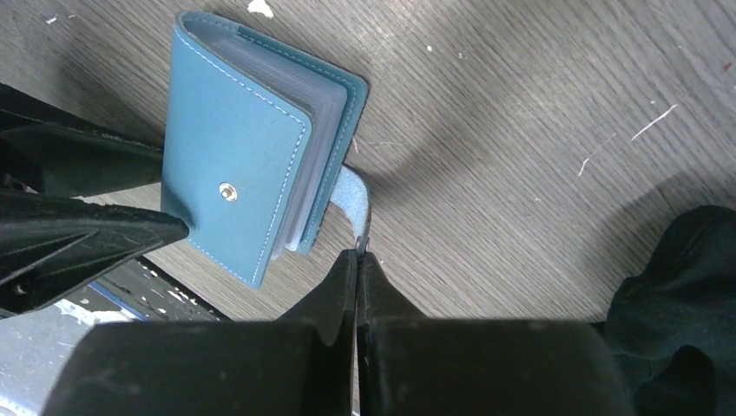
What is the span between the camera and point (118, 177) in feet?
0.613

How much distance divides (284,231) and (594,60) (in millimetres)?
137

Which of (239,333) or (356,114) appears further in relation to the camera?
(356,114)

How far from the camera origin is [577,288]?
0.183 m

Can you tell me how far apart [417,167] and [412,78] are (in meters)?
0.039

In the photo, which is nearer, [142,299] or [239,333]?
[239,333]

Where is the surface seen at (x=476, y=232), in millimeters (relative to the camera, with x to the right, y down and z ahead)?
(54, 10, 179)

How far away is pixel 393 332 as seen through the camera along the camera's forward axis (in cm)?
3.4

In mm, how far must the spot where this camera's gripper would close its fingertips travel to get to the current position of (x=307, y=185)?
37

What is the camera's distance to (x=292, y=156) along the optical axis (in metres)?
0.133

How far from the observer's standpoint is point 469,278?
19.6cm

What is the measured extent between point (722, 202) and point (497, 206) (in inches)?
3.24

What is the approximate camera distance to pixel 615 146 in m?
0.142

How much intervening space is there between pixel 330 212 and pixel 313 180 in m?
0.035

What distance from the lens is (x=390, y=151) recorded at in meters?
0.166

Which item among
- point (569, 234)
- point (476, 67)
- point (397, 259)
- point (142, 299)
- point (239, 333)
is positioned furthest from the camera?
point (142, 299)

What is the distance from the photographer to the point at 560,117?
0.141m

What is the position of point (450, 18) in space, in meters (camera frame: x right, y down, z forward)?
(0.031, -0.068, 0.131)

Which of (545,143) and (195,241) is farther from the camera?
(195,241)

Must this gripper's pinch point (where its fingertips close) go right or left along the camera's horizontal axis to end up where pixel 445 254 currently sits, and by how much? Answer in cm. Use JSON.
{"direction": "right", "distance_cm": 4.5}

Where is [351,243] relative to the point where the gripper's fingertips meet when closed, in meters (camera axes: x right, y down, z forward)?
(-0.003, -0.002, 0.053)

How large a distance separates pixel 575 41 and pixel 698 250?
0.083 m

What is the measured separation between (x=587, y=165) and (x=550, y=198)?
0.76 inches

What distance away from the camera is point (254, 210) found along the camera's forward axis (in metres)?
0.154

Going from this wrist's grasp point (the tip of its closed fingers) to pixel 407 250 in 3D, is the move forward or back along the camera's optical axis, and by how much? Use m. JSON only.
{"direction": "forward", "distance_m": 0.046}

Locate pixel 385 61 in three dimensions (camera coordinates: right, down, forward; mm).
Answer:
(9, -59, 145)

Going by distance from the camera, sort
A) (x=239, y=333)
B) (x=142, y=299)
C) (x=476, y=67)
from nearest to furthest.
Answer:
1. (x=239, y=333)
2. (x=476, y=67)
3. (x=142, y=299)
